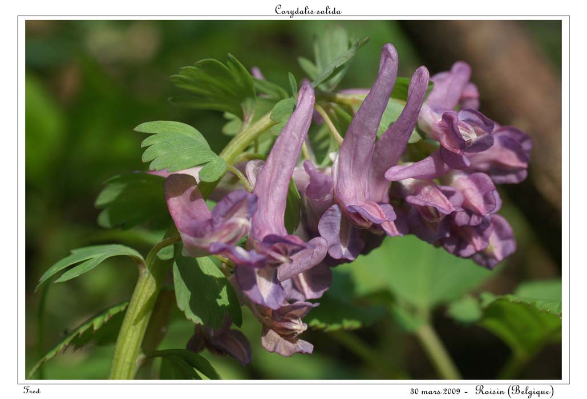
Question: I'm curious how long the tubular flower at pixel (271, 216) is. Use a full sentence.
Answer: In the real world, the longest dimension of the tubular flower at pixel (271, 216) is about 2.2 cm.

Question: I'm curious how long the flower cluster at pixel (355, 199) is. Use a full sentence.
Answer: In the real world, the longest dimension of the flower cluster at pixel (355, 199) is about 3.9 cm.

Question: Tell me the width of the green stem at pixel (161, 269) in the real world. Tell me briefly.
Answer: The green stem at pixel (161, 269) is roughly 0.2 cm across.

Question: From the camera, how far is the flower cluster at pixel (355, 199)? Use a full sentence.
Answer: The distance from the camera to the flower cluster at pixel (355, 199) is 8.6 cm.

